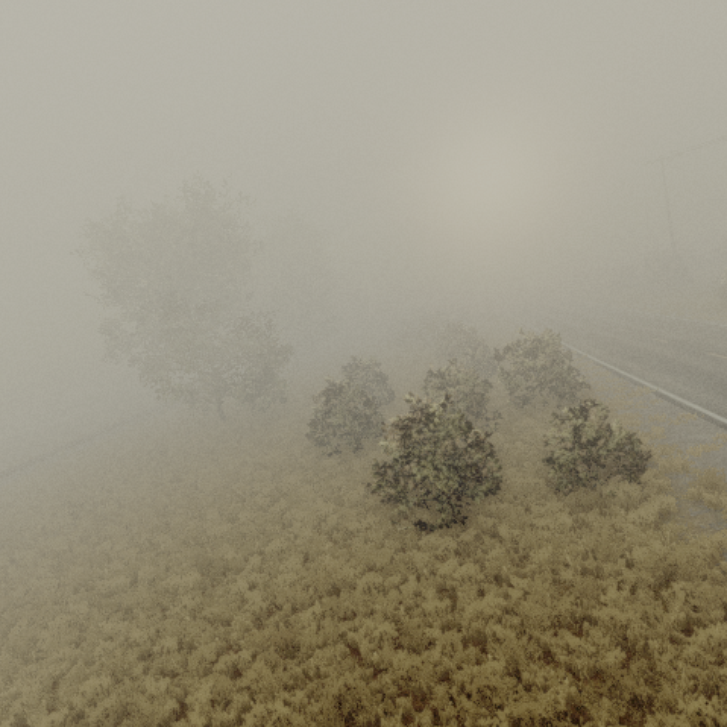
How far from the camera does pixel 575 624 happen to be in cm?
972

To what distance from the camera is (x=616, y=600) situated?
9.58m

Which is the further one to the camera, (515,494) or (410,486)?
(515,494)

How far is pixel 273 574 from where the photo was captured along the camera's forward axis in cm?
1364

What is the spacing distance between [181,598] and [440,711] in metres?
8.46

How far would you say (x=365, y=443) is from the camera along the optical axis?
22.6m

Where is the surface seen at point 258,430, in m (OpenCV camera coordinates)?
(-6.97, 4.45, 31.21)

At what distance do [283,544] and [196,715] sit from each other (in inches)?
274

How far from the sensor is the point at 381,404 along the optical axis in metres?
29.0

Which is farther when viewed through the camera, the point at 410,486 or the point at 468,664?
the point at 410,486

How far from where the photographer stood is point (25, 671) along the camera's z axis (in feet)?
37.0

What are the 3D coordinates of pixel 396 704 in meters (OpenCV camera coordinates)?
(0.54, 5.94, 8.41)

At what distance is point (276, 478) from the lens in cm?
2155

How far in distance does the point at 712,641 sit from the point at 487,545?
4959mm

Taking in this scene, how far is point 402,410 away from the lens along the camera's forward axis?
2716 cm

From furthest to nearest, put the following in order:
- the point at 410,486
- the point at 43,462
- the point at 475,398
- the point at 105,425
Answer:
1. the point at 105,425
2. the point at 43,462
3. the point at 475,398
4. the point at 410,486

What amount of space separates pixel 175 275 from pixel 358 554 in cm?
2841

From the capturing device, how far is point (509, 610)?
10.2 meters

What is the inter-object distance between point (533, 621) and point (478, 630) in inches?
41.7

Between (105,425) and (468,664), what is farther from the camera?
(105,425)

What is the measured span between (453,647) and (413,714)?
171cm

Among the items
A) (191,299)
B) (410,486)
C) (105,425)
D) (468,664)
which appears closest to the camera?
(468,664)
